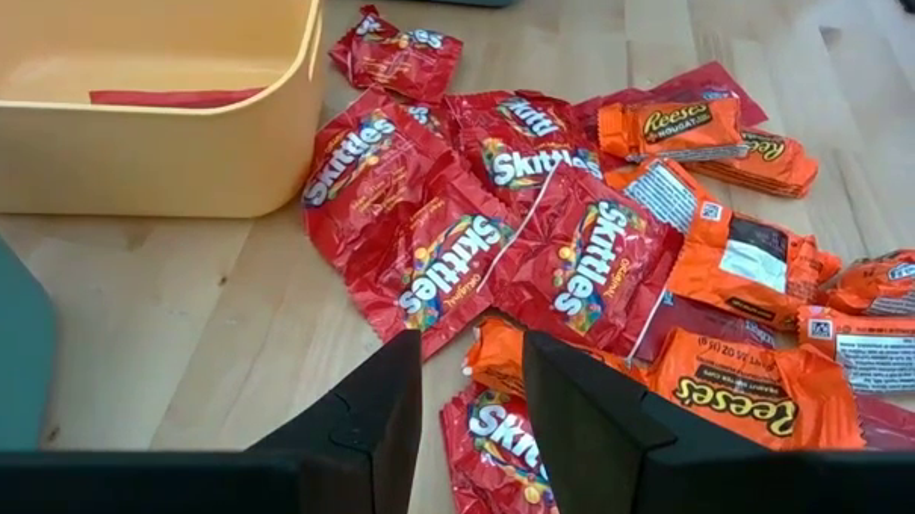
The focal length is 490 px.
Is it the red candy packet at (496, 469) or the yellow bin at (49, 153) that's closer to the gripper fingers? the red candy packet
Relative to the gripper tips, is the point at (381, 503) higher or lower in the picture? lower
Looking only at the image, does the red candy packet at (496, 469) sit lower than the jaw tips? yes
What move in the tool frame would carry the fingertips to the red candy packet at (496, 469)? right by 1.2 cm, down by 7.1 cm, forward by 4.4 cm
